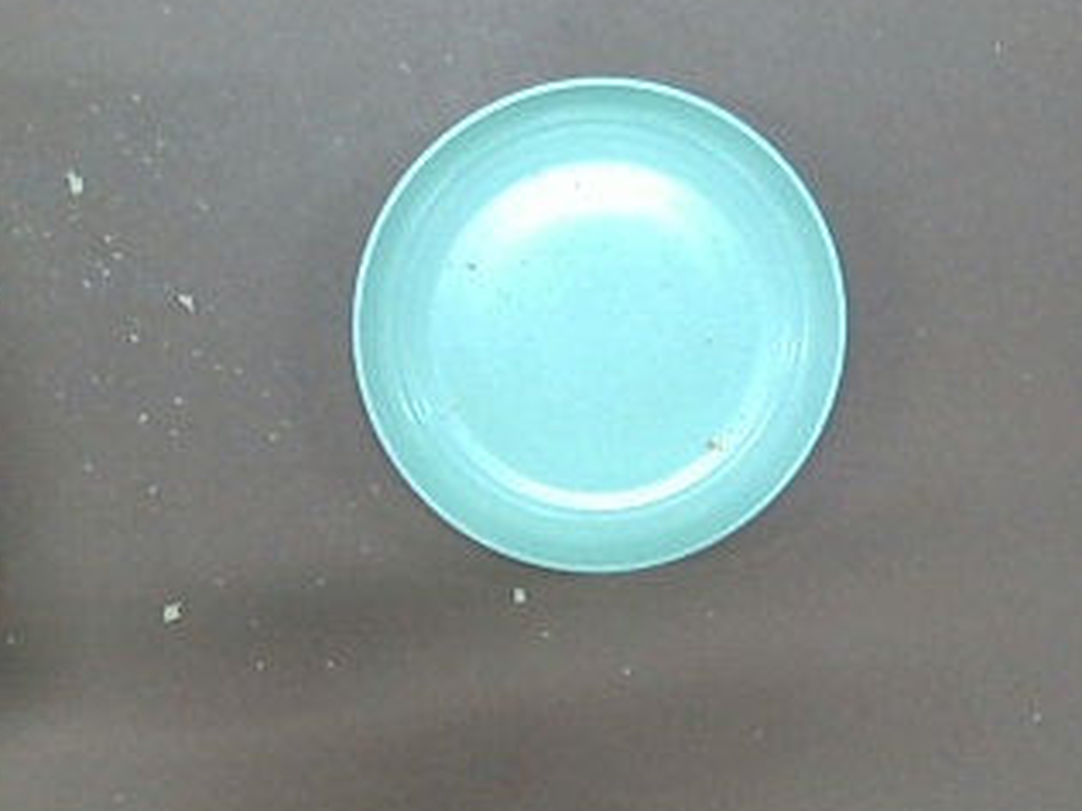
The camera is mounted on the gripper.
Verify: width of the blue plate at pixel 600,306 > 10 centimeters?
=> Yes
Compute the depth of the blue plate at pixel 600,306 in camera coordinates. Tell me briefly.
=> 55.0 centimeters from the camera.
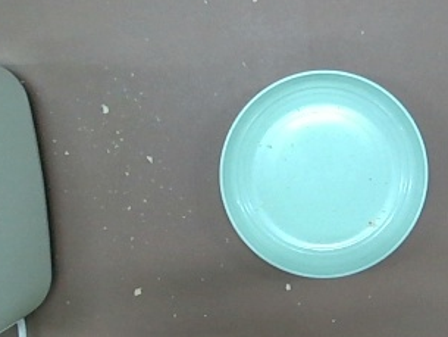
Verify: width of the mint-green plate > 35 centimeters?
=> No
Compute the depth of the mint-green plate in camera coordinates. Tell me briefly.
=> 55.9 centimeters from the camera.
